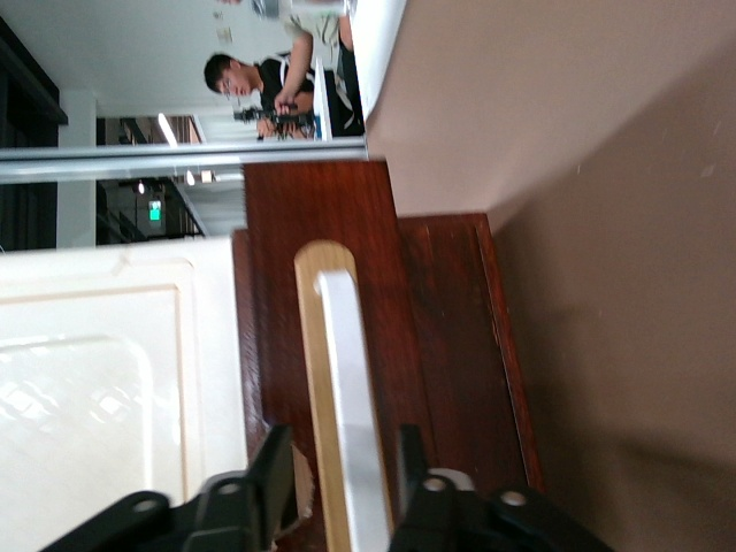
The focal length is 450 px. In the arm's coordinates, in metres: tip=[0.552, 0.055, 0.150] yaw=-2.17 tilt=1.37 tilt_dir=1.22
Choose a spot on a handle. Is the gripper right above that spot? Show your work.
Handle: at (351, 403)
Spot straight below the gripper: (675, 371)
Error right in the picture ≈ -0.016 m
Error up in the picture ≈ -0.004 m
Picture right, in the arm's axes = (cos(yaw), sin(yaw)) = (cos(-2.17), sin(-2.17)) = (-0.564, -0.826)
Picture up, in the arm's axes = (-sin(yaw), cos(yaw)) = (0.826, -0.564)
Move = error right * picture right + error up * picture up = -0.016 * (-0.564, -0.826) + (-0.004) * (0.826, -0.564) = (0.006, 0.015) m
Goal = tip + move = (0.552, 0.055) + (0.006, 0.015) = (0.558, 0.070) m
Distance to move = sqrt(0.006^2 + 0.015^2) = 0.016 m
Lined up (within 0.02 m)? 0.016 < 0.02, so yes
